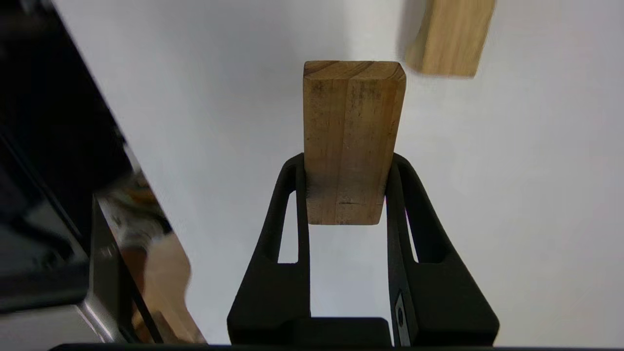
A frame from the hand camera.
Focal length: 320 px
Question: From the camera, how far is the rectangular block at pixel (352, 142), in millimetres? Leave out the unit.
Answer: 110

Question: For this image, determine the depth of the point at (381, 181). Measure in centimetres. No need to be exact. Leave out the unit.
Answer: 12

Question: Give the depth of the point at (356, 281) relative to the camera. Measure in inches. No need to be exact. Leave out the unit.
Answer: 12

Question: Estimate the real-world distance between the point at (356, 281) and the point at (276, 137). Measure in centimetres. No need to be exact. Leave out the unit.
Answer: 16

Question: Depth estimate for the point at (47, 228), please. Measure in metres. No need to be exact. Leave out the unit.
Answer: 0.25

